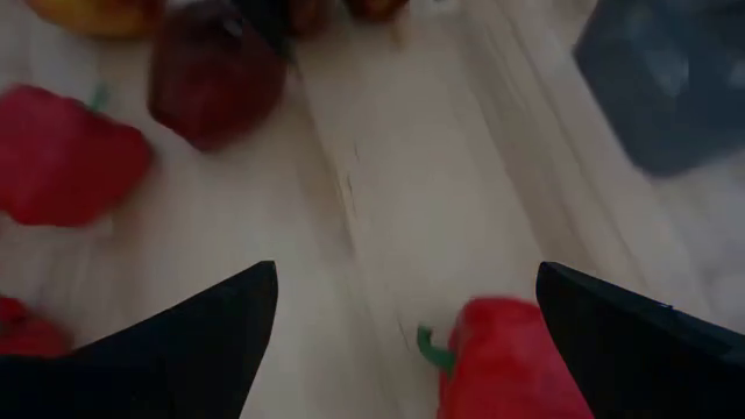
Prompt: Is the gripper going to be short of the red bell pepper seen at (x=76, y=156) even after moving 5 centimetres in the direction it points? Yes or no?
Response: Yes.

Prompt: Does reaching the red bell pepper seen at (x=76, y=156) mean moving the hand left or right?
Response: Left.

